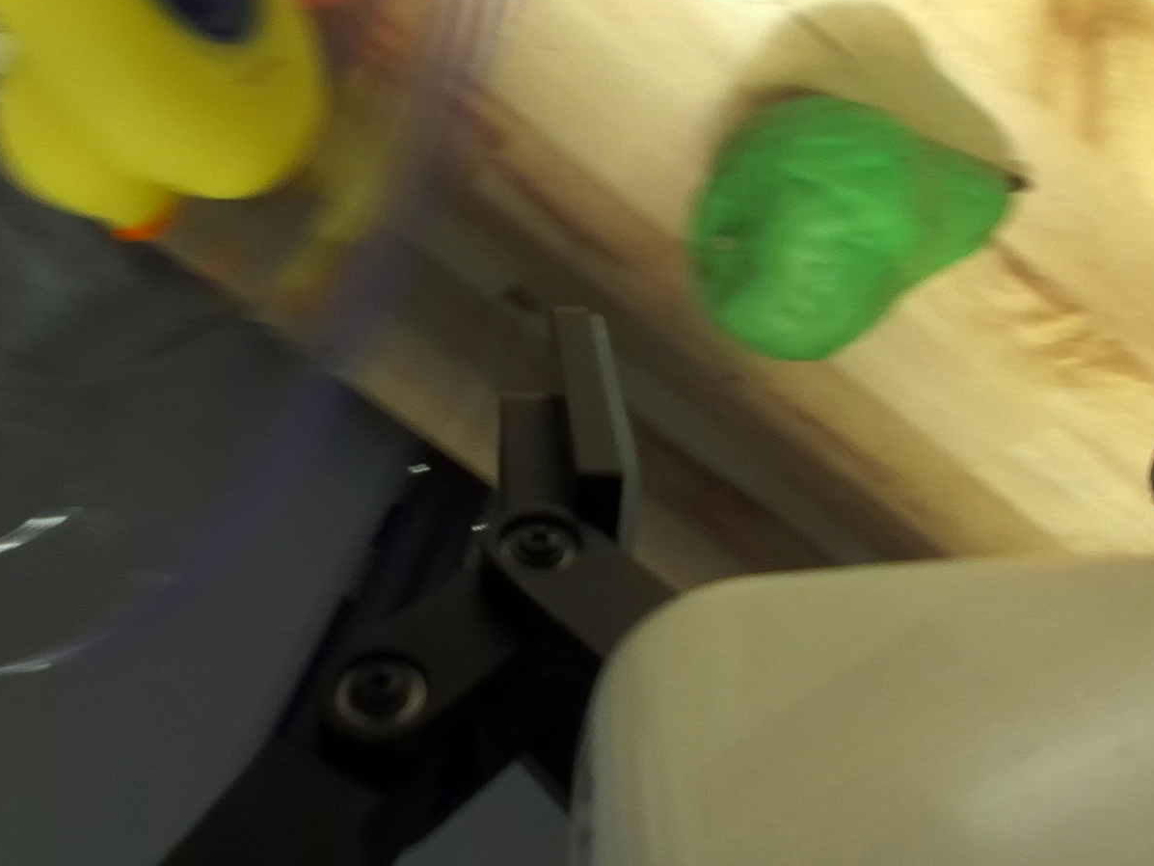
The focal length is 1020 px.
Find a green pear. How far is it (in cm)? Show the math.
Position in the image: (829, 229)
Endpoints: (776, 358), (894, 117)
Apparent size = √((894 − 776)² + (358 − 117)²) = 268 px
Real size ≈ 7.1 cm
Distance from the camera = focal length × real size / apparent size = 1020 × 7.1 / 268 = 27.0 cm
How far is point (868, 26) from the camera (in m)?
0.292
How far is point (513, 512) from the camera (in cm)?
10.8
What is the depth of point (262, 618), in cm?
41.3
